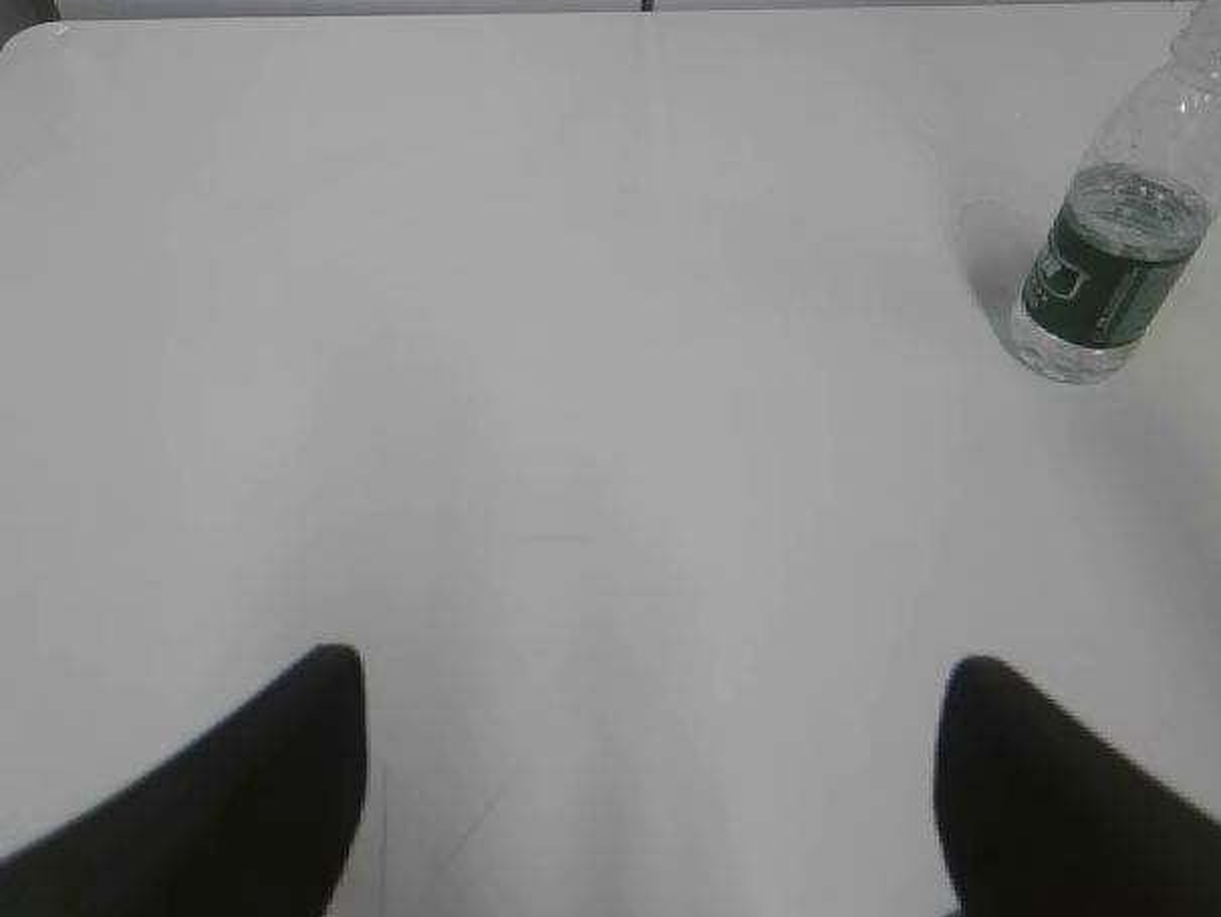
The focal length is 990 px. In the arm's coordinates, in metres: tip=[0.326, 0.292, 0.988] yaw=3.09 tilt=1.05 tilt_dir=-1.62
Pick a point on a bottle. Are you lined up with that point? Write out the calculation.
Bottle: at (1123, 226)
Spot straight below the gripper: below the picture
Gap right in the picture ≈ 0.187 m
Gap up in the picture ≈ 0.268 m
Picture right, in the arm's axes = (cos(yaw), sin(yaw)) = (cos(3.09), sin(3.09)) = (-0.999, 0.052)
Picture up, in the arm's axes = (-sin(yaw), cos(yaw)) = (-0.052, -0.999)
Move = gap right × picture right + gap up × picture up = 0.187 × (-0.999, 0.052) + 0.268 × (-0.052, -0.999) = (-0.201, -0.258) m
Goal = tip + move = (0.326, 0.292) + (-0.201, -0.258) = (0.125, 0.034) m
Length of the move = √((-0.201)² + (-0.258)²) = 0.327 m
Lined up (within 0.02 m)? 0.327 ≥ 0.02, so no
